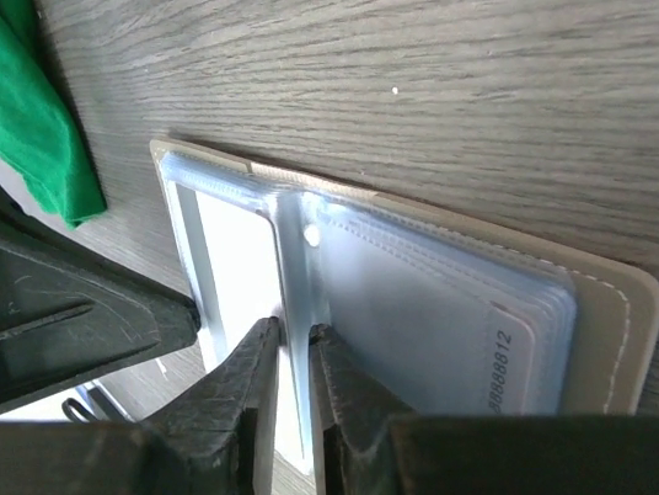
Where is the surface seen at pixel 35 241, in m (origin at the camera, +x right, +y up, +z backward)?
(-0.097, 0.002, -0.170)

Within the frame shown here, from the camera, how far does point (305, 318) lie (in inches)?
5.64

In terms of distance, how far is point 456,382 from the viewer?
0.355ft

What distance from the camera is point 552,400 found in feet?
0.32

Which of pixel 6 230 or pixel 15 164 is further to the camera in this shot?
pixel 15 164

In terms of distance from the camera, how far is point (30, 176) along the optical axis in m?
0.29

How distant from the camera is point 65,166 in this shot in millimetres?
260

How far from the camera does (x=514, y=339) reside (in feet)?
0.31

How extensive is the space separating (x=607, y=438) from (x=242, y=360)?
0.08 metres

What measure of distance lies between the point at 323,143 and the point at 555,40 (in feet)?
0.19

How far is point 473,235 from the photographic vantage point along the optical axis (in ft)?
0.34

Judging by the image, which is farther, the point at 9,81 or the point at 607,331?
the point at 9,81

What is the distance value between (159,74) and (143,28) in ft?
0.05

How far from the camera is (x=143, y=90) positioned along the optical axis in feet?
0.62

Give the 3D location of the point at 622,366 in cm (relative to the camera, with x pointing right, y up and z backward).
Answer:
(4.8, -2.0, -8.9)

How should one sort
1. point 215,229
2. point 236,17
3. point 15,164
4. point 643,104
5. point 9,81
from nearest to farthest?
point 643,104
point 236,17
point 215,229
point 9,81
point 15,164

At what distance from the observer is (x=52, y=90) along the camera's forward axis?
0.814 feet

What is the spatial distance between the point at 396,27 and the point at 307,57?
27 mm

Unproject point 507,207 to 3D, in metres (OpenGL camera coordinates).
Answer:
(0.032, 0.007, -0.097)

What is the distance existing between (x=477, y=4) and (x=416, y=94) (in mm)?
20

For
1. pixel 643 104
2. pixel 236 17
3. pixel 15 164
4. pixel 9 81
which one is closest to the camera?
pixel 643 104

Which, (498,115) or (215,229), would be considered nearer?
(498,115)

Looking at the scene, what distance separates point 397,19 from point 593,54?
0.04 m
